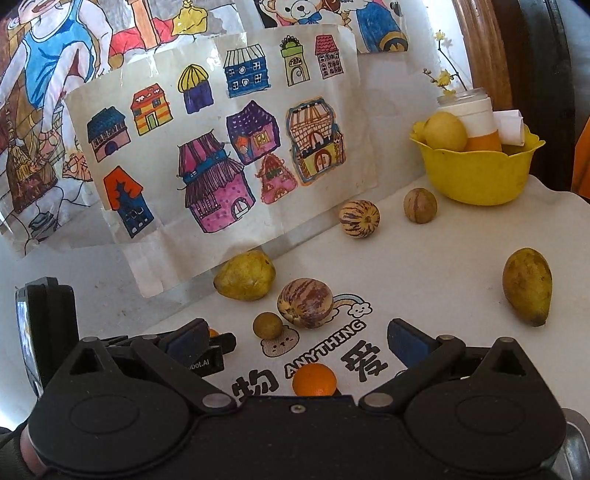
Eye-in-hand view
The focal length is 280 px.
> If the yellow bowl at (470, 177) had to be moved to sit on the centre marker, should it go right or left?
Left
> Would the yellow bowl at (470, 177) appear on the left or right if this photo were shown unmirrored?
Right
